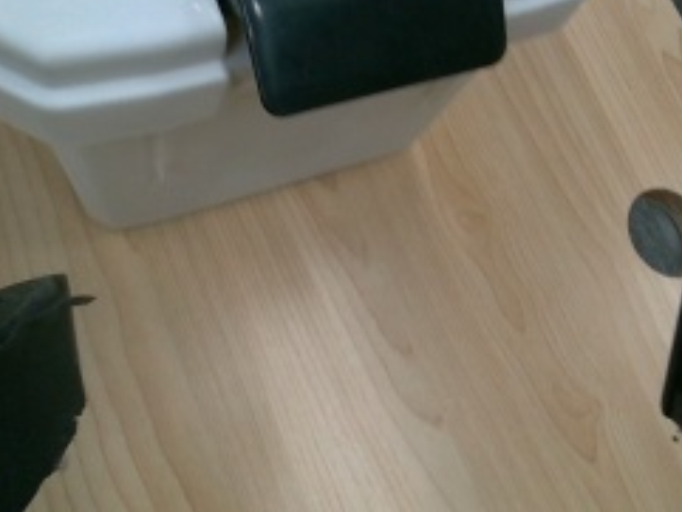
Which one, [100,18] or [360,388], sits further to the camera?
[360,388]

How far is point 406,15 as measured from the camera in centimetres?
14.5

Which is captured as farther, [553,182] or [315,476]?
[553,182]

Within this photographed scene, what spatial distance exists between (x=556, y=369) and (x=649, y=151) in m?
0.138

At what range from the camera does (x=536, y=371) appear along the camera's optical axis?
29.0cm

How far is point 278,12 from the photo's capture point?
0.134 m

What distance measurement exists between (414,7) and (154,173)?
0.333ft

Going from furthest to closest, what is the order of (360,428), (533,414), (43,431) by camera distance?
(533,414) → (360,428) → (43,431)

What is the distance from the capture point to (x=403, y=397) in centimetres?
27.1

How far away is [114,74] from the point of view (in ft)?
0.437

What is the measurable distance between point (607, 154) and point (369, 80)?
234mm

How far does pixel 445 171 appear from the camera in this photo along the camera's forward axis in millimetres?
307

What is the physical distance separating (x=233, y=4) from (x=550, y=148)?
0.761ft

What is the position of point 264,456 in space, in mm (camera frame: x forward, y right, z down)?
(250, -32, 83)

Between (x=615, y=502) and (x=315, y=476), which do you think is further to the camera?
(x=615, y=502)

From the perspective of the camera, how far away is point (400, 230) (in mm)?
292

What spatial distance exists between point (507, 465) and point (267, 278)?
13.6cm

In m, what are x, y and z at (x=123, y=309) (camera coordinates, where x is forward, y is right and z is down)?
(0.252, -0.091, 0.022)

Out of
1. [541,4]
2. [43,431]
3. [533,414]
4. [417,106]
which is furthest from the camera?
[533,414]

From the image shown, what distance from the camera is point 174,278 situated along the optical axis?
0.856ft

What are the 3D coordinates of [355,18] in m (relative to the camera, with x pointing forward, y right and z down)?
(0.140, 0.003, -0.054)

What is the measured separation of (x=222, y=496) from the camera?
0.796 feet

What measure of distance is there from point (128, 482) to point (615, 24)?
351 millimetres
